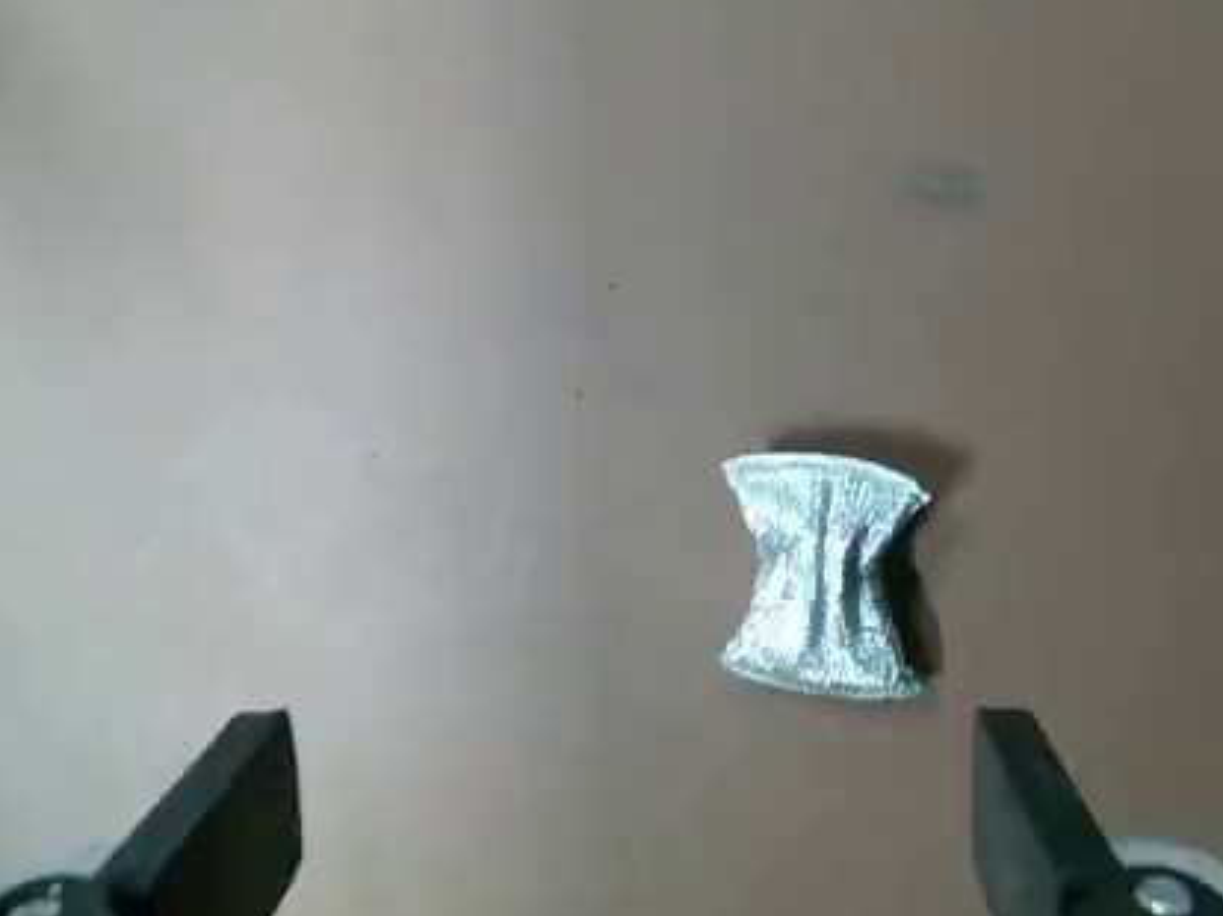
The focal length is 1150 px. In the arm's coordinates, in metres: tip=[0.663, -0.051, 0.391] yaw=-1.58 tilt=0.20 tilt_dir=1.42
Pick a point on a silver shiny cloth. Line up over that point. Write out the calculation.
Silver shiny cloth: at (825, 515)
Where the gripper would land: (857, 366)
Error right in the picture ≈ -0.012 m
Error up in the picture ≈ -0.067 m
Picture right, in the arm's axes = (cos(yaw), sin(yaw)) = (cos(-1.58), sin(-1.58)) = (-0.009, -1.000)
Picture up, in the arm's axes = (-sin(yaw), cos(yaw)) = (1.000, -0.009)
Move = error right × picture right + error up × picture up = -0.012 × (-0.009, -1.000) + (-0.067) × (1.000, -0.009) = (-0.067, 0.013) m
Target = tip + move = (0.663, -0.051) + (-0.067, 0.013) = (0.596, -0.038) m
Distance to move = √((-0.067)² + 0.013²) = 0.068 m
Lined up already (within 0.02 m)? 0.068 ≥ 0.02, so no
